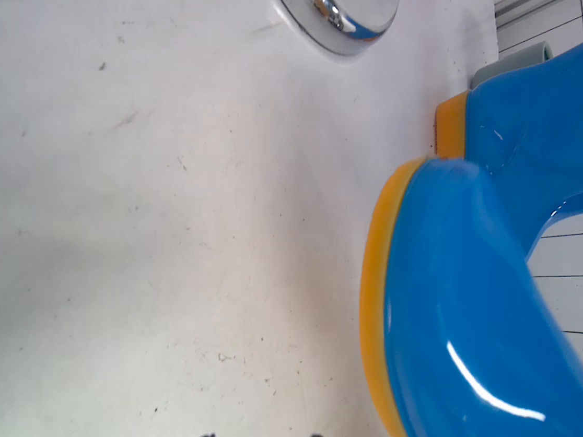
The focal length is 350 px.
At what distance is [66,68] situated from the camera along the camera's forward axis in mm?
130

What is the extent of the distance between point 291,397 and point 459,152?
0.275 meters

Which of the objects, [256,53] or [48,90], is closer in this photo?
[48,90]

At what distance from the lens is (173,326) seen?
0.149 meters

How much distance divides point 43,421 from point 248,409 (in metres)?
0.096

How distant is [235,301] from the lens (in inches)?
6.93

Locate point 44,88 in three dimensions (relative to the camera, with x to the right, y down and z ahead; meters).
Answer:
(-0.092, -0.045, 0.124)

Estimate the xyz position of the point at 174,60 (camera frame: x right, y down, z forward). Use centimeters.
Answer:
(-5.6, -6.9, 16.7)

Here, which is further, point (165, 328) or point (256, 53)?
point (256, 53)

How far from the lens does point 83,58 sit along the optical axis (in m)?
0.136

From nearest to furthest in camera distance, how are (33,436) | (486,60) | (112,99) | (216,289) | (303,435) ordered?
(33,436) < (112,99) < (216,289) < (303,435) < (486,60)

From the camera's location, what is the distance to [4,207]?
10.9cm

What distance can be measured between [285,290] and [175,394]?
8.3cm

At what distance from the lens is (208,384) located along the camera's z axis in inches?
6.23

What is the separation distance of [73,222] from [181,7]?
11.2 cm

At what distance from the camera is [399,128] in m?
0.328

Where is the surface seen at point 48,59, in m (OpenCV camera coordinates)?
(-0.091, -0.056, 0.126)

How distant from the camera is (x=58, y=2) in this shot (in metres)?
0.131

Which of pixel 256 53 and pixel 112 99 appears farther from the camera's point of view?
pixel 256 53

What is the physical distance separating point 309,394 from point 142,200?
0.145 meters

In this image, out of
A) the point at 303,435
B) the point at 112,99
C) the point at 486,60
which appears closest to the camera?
the point at 112,99

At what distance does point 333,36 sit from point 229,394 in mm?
222

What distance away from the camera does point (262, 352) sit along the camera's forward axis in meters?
0.185
